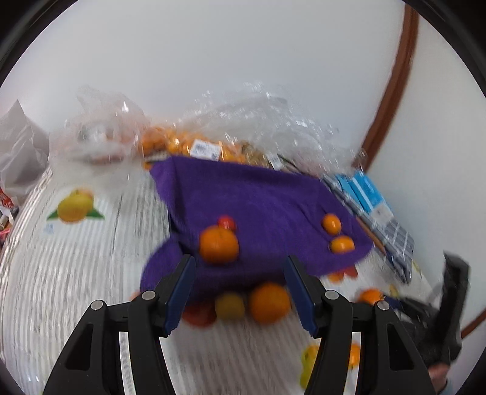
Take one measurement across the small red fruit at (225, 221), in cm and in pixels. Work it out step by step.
Actual size ≈ 2.2 cm
Endpoints: (218, 219), (235, 225)
Size in pixels = √((235 − 218)² + (225 − 219)²) = 18 px
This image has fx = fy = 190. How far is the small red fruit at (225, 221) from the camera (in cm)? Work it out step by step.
Distance = focal length × actual size ÷ size in pixels = 190 × 2.2 ÷ 18 = 23.2 cm
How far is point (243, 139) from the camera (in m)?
0.41
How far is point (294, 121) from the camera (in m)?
0.44
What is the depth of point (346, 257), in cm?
22.7
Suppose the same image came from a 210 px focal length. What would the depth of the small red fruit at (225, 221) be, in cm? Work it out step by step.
Distance = focal length × actual size ÷ size in pixels = 210 × 2.2 ÷ 18 = 25.7 cm
